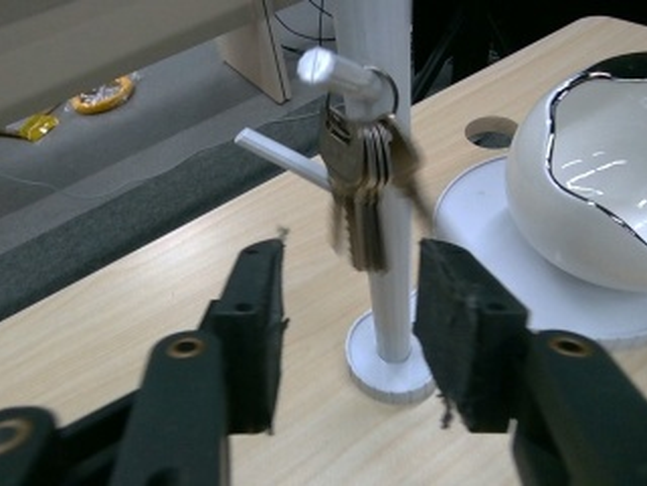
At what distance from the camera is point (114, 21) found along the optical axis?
3.730 ft

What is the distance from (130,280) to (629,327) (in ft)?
1.11

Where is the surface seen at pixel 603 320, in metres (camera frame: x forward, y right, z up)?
(0.255, 0.162, -0.045)

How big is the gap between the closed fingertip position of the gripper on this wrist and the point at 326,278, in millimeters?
205

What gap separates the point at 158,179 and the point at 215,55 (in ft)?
2.61

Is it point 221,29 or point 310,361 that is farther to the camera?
point 221,29

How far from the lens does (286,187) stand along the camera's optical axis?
1.272 ft

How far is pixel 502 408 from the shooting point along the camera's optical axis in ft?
0.26

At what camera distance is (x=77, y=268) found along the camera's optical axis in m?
1.20

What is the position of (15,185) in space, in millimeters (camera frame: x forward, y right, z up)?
(1491, -1070, 200)

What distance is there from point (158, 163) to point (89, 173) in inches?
9.60

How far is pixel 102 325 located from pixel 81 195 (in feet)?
4.18

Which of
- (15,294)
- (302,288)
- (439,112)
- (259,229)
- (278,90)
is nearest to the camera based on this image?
(302,288)

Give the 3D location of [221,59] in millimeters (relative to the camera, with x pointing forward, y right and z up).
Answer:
(1868, -439, 784)

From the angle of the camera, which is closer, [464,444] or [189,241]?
[464,444]

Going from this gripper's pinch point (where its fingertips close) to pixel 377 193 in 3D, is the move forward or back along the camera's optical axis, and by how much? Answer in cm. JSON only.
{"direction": "forward", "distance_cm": 2.8}

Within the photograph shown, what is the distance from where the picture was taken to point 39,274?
3.946 ft

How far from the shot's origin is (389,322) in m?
0.22

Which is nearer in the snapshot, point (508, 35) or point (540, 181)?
point (540, 181)

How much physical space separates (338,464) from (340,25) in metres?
0.21

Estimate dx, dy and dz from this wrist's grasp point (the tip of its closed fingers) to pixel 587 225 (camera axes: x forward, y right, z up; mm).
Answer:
(100, 120, 16)

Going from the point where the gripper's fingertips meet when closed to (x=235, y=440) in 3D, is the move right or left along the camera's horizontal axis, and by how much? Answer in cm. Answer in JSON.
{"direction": "left", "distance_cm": 5.8}

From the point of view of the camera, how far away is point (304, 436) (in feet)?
0.81

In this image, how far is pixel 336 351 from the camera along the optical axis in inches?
10.98

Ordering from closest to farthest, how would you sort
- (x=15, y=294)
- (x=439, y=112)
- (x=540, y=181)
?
1. (x=540, y=181)
2. (x=439, y=112)
3. (x=15, y=294)

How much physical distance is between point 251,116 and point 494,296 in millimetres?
1593

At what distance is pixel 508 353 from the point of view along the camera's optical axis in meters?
0.07
